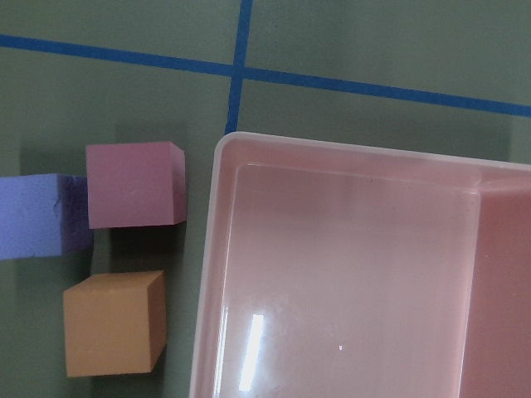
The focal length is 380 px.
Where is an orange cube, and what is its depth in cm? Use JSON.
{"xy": [114, 311], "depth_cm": 27.2}
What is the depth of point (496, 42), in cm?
35.3
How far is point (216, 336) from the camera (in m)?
0.330
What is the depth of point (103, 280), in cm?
30.5
